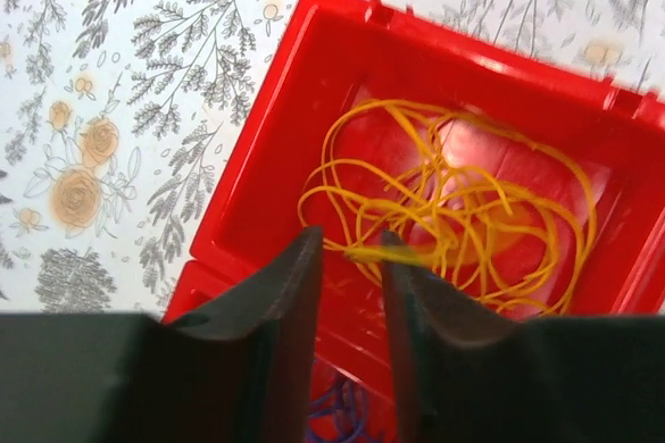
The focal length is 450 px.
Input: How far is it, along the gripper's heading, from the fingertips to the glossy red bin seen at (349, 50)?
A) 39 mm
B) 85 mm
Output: B
